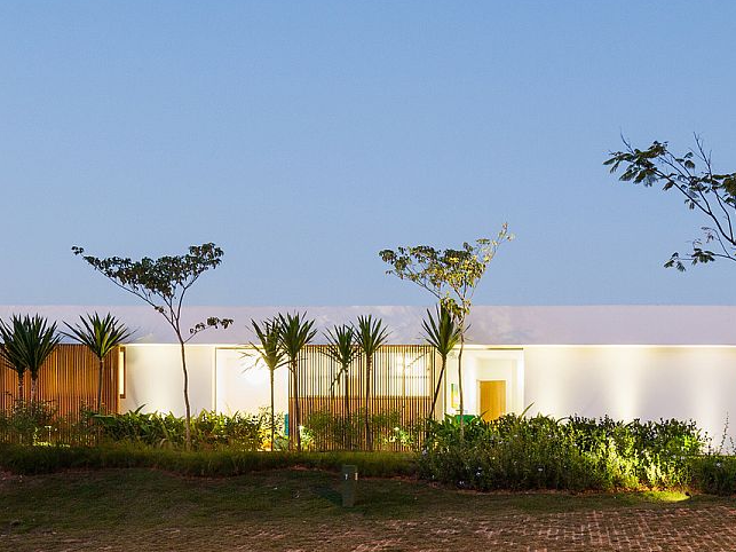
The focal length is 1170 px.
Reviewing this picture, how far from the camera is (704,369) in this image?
19984 millimetres

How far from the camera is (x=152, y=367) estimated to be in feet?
70.9

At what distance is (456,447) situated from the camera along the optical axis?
601 inches

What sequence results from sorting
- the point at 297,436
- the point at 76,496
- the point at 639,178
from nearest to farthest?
the point at 639,178 → the point at 76,496 → the point at 297,436

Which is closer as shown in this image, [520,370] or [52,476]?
[52,476]

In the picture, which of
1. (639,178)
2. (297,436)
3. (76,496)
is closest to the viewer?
(639,178)

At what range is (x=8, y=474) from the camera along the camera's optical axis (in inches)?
626

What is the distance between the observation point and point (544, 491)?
1397 cm

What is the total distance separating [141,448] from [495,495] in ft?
17.5

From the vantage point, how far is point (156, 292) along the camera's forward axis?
1928 cm

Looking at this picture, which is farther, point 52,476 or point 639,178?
point 52,476

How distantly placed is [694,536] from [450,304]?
8934mm

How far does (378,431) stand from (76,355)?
593 centimetres

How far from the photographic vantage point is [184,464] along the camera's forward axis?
51.9 ft

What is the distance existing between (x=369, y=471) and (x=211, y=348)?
6.95 meters

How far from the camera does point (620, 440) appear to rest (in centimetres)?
1510

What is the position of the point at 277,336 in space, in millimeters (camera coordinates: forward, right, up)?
(18966, -1394, -953)

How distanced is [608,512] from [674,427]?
380 centimetres

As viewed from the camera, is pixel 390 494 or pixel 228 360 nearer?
pixel 390 494

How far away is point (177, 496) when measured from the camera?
1454 centimetres

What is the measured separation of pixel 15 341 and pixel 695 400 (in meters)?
11.2

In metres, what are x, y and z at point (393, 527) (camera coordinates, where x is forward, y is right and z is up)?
(12.15, 0.27, -2.58)

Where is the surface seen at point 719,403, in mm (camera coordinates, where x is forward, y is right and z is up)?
(19894, 6114, -2236)
